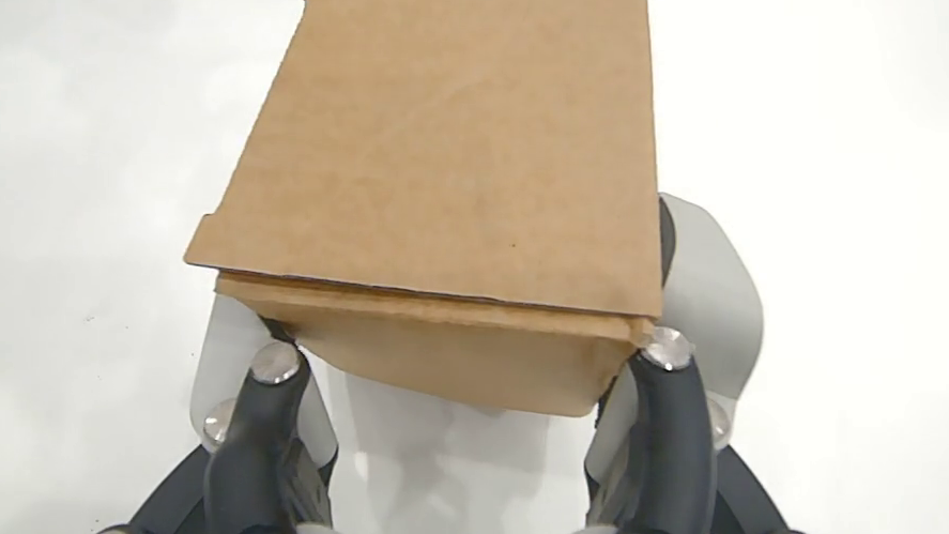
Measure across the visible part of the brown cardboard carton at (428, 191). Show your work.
Actual size ≈ 7.6 cm
Opposite edges: (228, 185), (658, 198)
Size in pixels = √((658 - 228)² + (198 - 185)²) = 430 px
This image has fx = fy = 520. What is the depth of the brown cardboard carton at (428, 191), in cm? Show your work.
Depth = focal length × actual size / size in pixels = 520 × 7.6 / 430 = 9.2 cm
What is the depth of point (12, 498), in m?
0.150
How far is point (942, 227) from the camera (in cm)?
21.6
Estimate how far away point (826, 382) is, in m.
0.187
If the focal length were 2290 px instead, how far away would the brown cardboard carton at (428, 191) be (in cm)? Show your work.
Depth = focal length × actual size / size in pixels = 2290 × 7.6 / 430 = 40.5 cm
